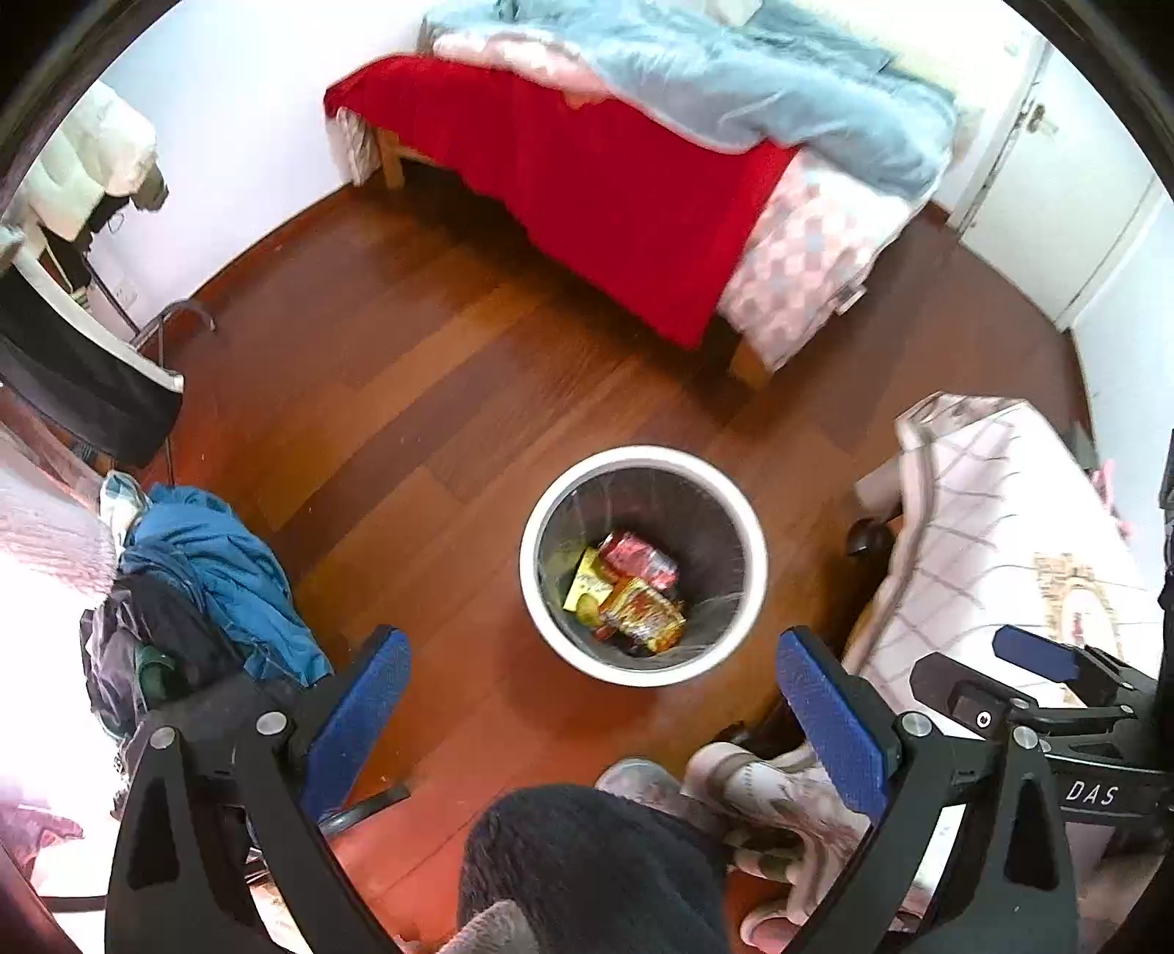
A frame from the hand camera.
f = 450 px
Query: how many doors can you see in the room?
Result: just one
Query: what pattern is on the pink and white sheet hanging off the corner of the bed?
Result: checkered
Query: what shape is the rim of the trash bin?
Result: round, like a circle
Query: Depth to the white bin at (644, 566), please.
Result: Approx. 58.5cm
